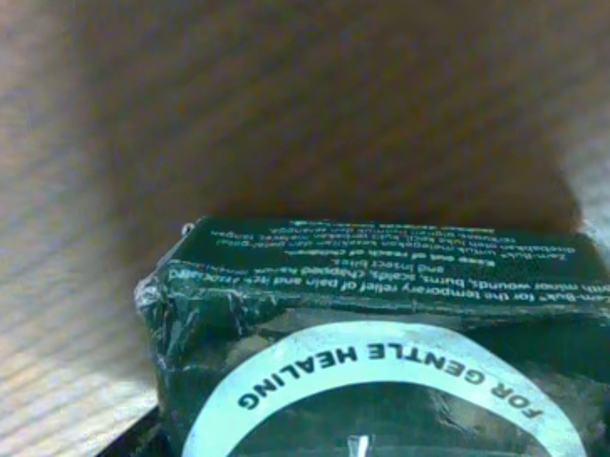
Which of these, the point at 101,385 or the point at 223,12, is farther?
the point at 101,385

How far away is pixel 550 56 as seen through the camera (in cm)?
7.4

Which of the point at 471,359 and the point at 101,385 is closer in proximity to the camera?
the point at 471,359

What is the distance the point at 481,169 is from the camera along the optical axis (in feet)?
0.269

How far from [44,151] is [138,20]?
0.027 metres

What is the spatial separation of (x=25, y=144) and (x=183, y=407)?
0.169ft

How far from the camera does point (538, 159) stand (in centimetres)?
8.0

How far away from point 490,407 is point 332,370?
0.020 metres

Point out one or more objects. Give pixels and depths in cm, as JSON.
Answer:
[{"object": "dark green Zam-Buk box", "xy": [399, 377], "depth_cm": 6.4}]

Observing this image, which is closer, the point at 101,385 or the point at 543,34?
the point at 543,34

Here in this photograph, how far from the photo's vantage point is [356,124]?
0.083 metres

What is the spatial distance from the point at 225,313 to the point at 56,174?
46 mm

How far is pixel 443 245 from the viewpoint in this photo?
0.244ft

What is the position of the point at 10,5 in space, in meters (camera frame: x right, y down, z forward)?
(-0.043, -0.033, 0.085)

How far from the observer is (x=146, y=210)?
0.307ft

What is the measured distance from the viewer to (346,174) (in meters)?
0.086

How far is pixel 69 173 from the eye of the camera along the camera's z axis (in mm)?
94

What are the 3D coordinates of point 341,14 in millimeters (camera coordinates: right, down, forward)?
(5, -31, 78)
